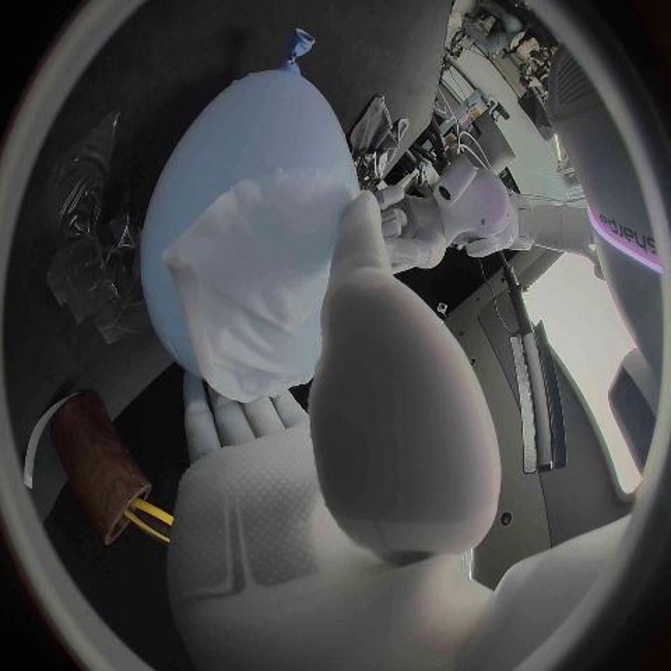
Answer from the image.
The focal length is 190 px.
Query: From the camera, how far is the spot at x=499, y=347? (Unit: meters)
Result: Looks like 1.459 m.
